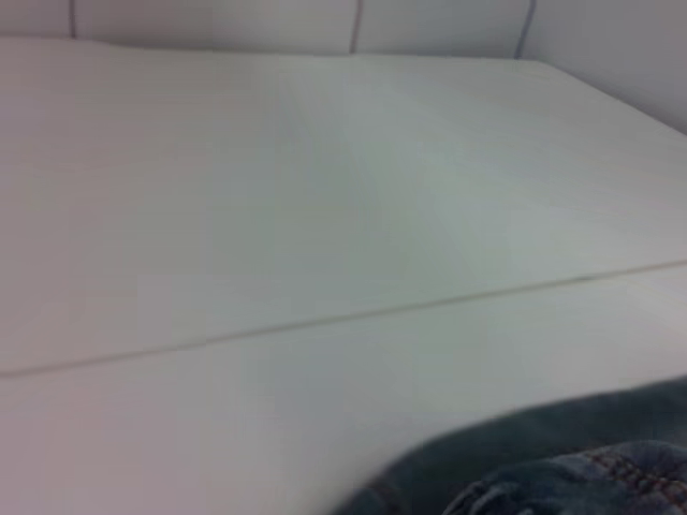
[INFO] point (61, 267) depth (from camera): 17.9 inches
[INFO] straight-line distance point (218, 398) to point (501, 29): 40.4 inches
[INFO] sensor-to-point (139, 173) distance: 23.1 inches
